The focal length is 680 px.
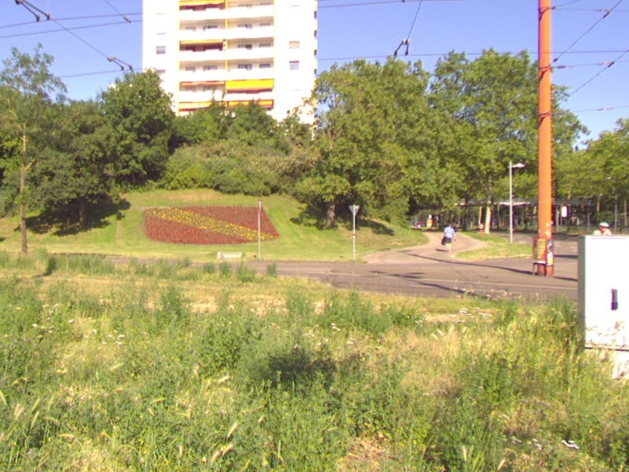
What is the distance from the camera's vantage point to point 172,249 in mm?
40688

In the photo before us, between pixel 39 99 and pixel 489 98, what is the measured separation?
59.6 m

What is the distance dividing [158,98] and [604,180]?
53.1 meters

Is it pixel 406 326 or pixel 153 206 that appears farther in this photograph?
pixel 153 206

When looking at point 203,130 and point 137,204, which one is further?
point 203,130

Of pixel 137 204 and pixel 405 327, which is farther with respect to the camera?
pixel 137 204

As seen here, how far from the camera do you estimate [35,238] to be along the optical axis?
45109mm

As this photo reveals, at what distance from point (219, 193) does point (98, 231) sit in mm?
11421

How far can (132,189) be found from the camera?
52525 mm

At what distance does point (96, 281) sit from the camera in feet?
56.3

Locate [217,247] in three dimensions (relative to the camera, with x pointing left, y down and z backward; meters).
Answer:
(5.98, 0.70, -41.68)

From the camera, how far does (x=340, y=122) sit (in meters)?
45.8

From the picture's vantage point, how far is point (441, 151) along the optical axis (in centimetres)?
7463

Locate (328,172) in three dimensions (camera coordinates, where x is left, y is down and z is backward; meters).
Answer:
(-0.85, -4.18, -46.87)

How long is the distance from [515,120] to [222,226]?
38.3m

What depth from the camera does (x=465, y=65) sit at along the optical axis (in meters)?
77.8

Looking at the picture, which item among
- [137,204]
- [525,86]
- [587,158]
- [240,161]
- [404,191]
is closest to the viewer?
[404,191]

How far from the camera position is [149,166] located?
5102 centimetres

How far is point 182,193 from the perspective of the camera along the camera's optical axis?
5304 centimetres

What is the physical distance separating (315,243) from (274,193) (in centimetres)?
1056

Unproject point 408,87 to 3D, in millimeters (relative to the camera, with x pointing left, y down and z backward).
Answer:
(-9688, -15441, -75245)

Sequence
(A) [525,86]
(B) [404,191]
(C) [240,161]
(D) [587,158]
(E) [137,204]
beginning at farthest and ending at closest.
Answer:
(D) [587,158] → (A) [525,86] → (C) [240,161] → (E) [137,204] → (B) [404,191]

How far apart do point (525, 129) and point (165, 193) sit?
38231mm
